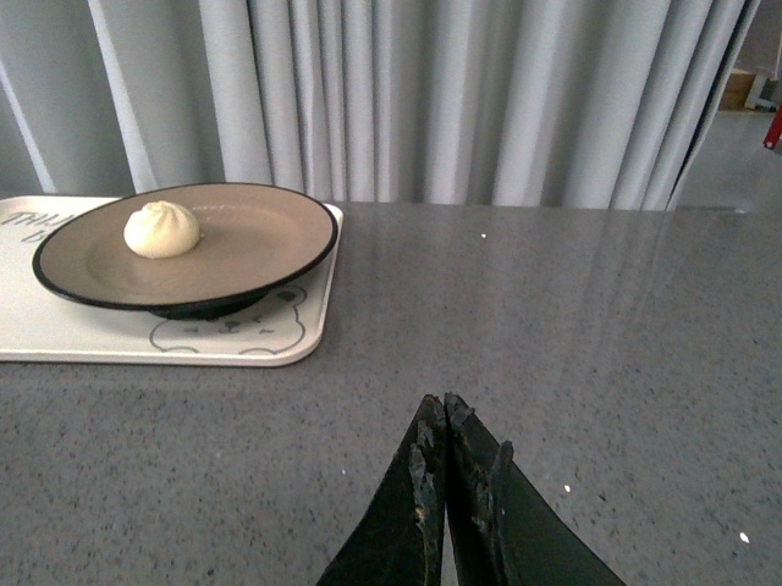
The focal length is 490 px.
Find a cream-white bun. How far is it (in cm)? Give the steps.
Position in the image: (161, 228)
Edge pixels: (123, 233), (198, 225)
Size in pixels = √((198 - 123)² + (233 - 225)²) = 75 px
Actual size ≈ 6.0 cm
Distance = focal length × actual size / size in pixels = 490 × 6.0 / 75 = 39.2 cm
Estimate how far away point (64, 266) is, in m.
0.36
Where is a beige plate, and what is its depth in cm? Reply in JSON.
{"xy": [243, 243], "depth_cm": 44.6}
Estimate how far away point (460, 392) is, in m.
0.33
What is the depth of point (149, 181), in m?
0.58
